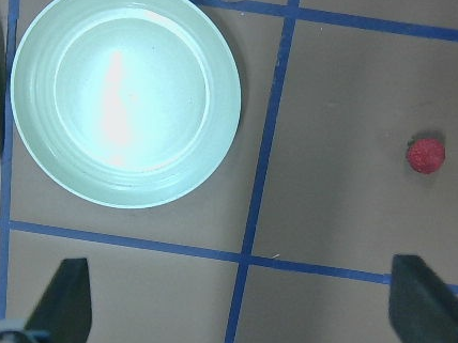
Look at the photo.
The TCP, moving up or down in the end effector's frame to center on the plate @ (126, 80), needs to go 3.6 cm up.
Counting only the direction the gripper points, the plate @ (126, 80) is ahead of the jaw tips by 29.4 cm.
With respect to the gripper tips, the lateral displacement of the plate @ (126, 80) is 8.5 cm left.
